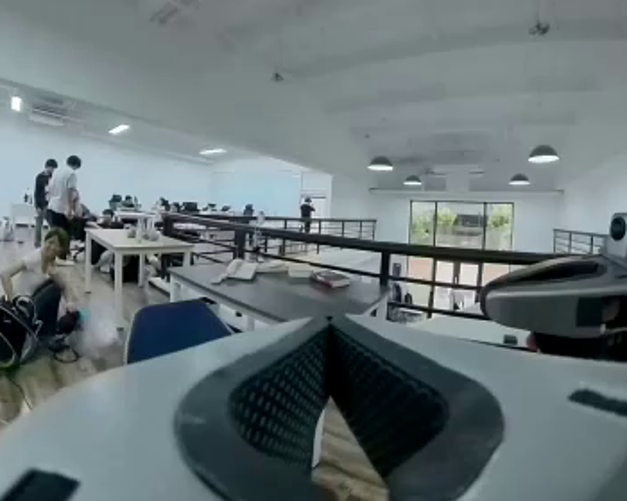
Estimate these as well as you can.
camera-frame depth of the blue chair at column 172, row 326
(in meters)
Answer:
around 0.967m
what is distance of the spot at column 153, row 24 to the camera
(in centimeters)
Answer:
around 228.6cm
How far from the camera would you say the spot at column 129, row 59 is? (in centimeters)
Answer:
around 227.0cm
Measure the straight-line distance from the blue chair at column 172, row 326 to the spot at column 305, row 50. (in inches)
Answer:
around 157.9in
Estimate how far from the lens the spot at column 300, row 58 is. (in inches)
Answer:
around 137.3in
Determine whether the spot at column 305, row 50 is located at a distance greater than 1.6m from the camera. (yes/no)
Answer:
yes
